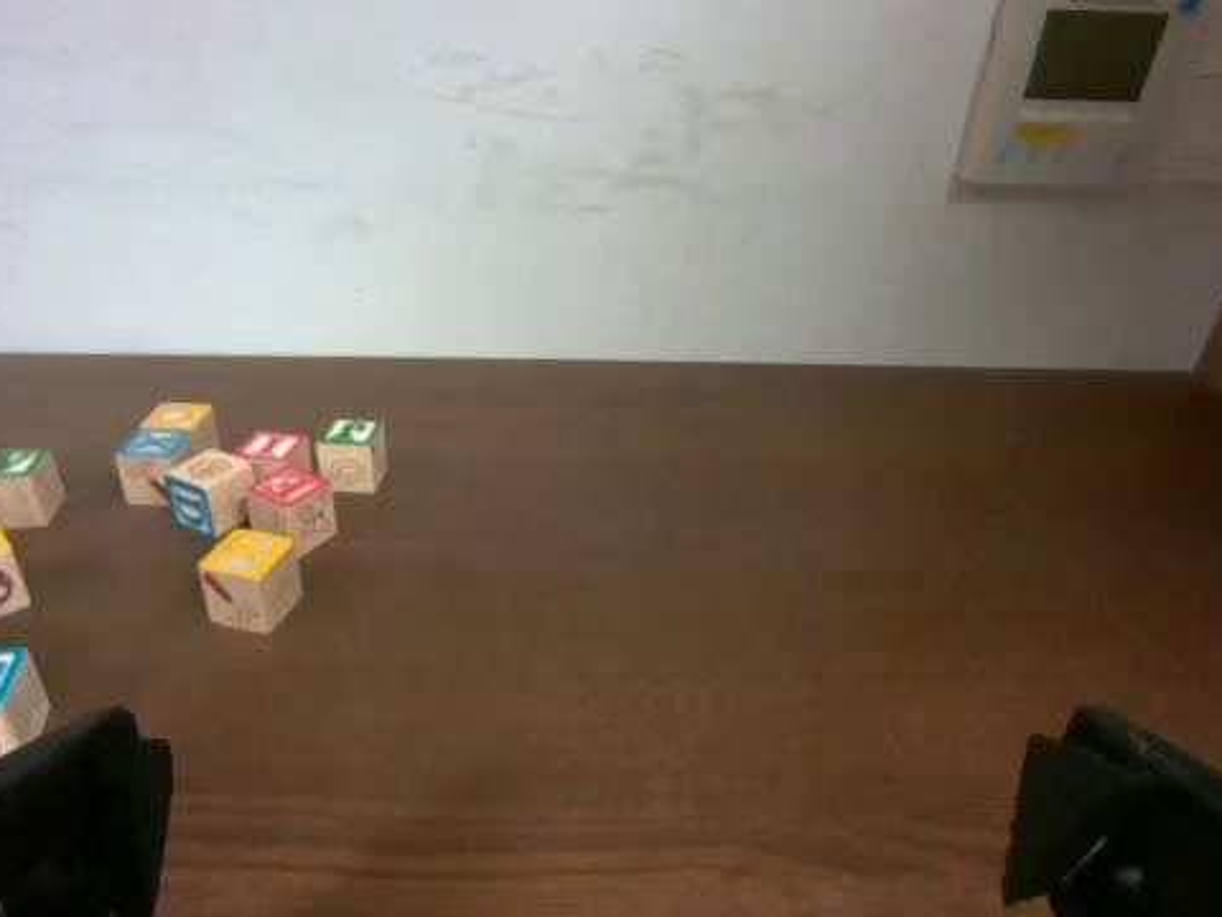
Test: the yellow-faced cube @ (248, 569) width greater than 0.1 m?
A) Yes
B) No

B) No

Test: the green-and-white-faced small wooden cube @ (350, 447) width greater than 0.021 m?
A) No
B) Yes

B) Yes

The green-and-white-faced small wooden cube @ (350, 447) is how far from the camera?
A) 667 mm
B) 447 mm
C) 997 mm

B) 447 mm

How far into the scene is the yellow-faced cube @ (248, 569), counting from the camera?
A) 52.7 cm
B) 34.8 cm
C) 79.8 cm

B) 34.8 cm

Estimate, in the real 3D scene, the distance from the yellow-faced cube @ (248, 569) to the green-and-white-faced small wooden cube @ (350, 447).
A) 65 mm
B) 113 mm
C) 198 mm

B) 113 mm

